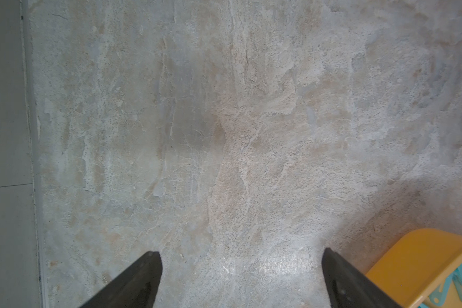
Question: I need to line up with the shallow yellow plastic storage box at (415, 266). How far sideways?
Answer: Right by 6.2 inches.

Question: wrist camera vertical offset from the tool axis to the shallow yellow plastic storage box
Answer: Down by 2.7 inches.

